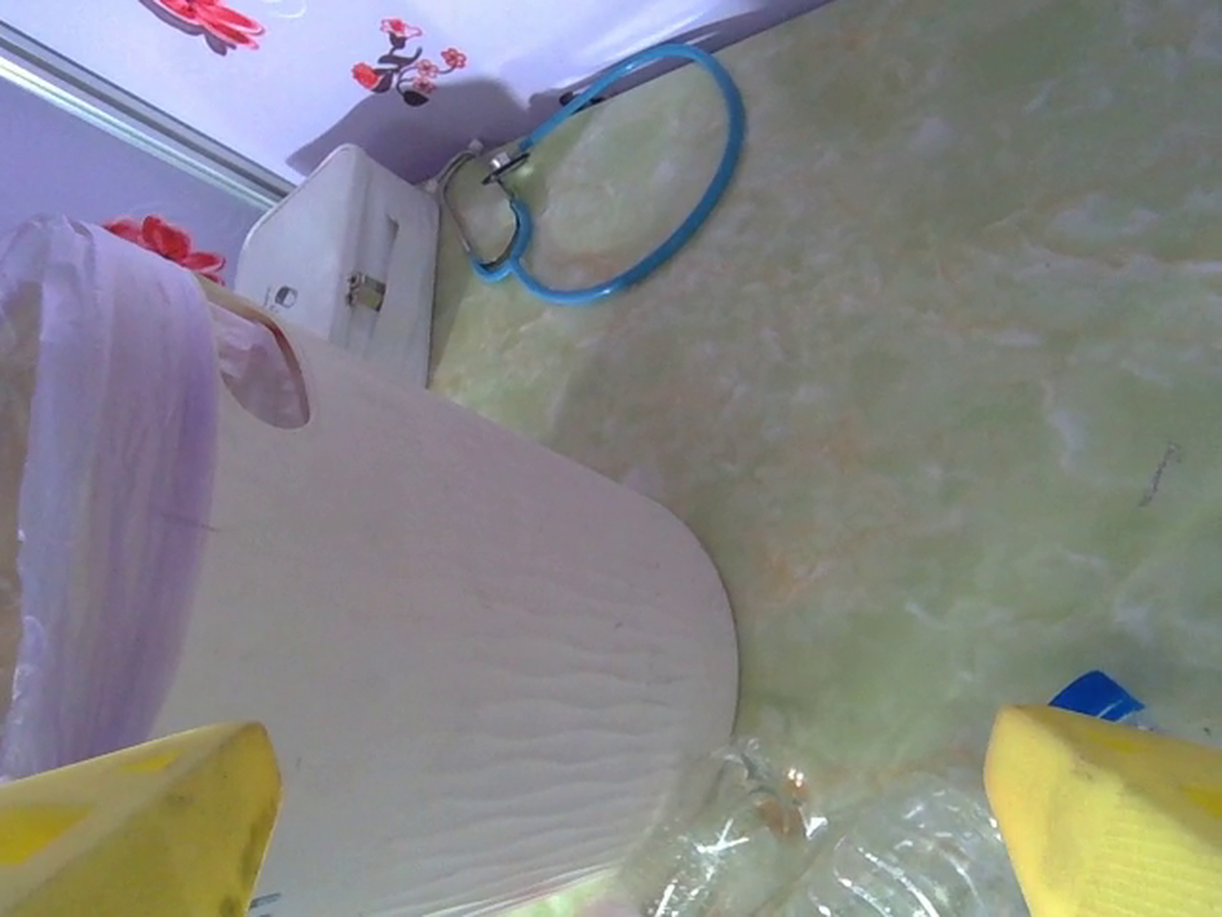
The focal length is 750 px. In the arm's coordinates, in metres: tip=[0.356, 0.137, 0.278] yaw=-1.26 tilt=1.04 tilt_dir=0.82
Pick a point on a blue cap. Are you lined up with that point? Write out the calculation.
Blue cap: pixel (1093, 696)
Spot straight below the gripper: (1075, 765)
Gap right in the image ≈ 0.016 m
Gap up in the image ≈ 0.022 m
Image right, in the arm's axes = (cos(yaw), sin(yaw)) = (cos(-1.26), sin(-1.26)) = (0.306, -0.952)
Image up, in the arm's axes = (-sin(yaw), cos(yaw)) = (0.952, 0.306)
Move = gap right · image right + gap up · image up = 0.016 · (0.306, -0.952) + 0.022 · (0.952, 0.306) = (0.026, -0.009) m
Goal = tip + move = (0.356, 0.137) + (0.026, -0.009) = (0.382, 0.128) m
Length of the move = √(0.026² + (-0.009)²) = 0.028 m
Lined up (within 0.02 m)? 0.028 ≥ 0.02, so no
